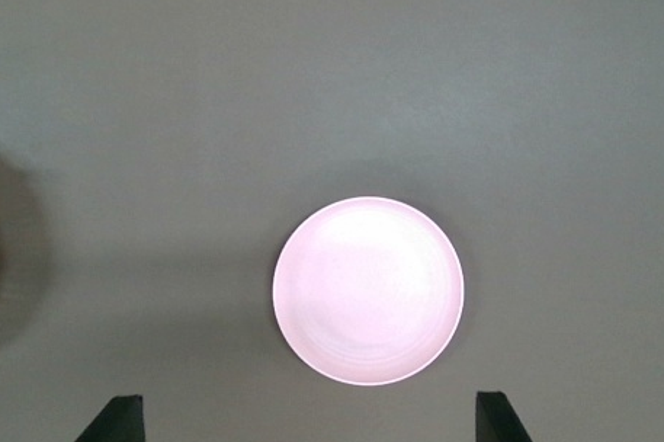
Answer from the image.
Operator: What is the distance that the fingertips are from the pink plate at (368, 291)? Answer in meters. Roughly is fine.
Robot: About 0.44 m.
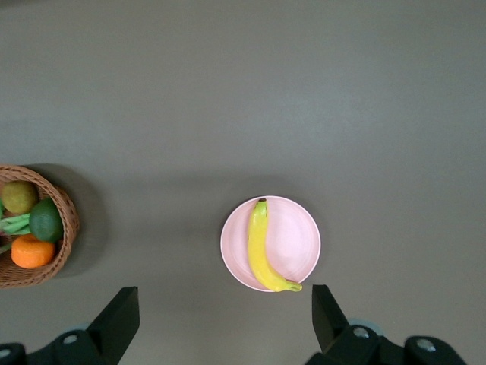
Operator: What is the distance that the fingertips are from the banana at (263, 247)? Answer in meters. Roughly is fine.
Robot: About 0.42 m.
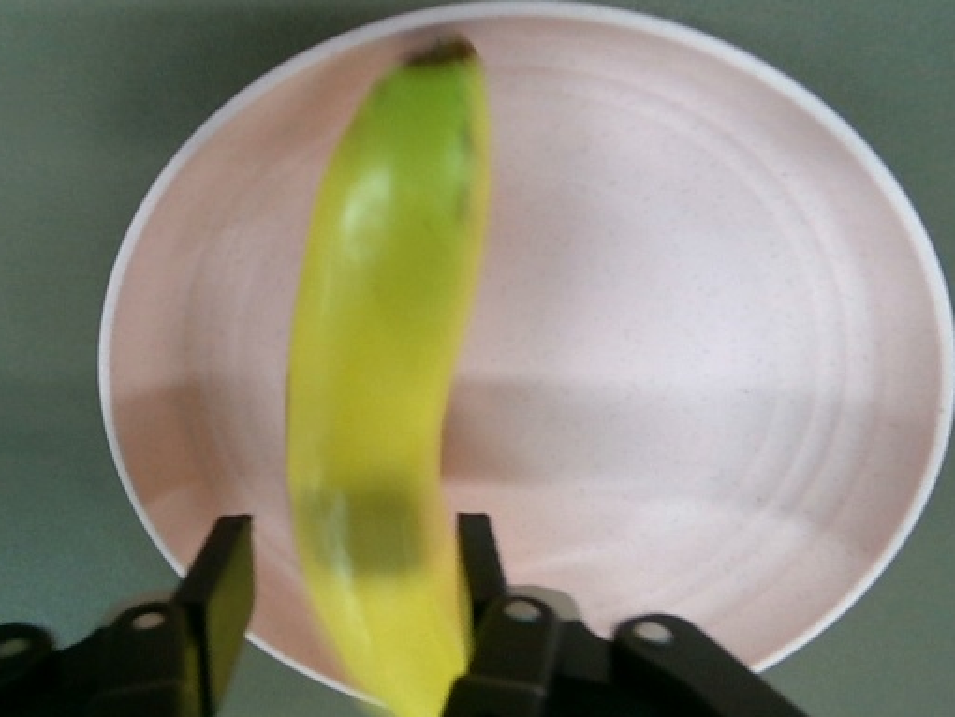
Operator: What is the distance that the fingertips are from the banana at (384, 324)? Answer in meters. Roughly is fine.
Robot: About 0.06 m.
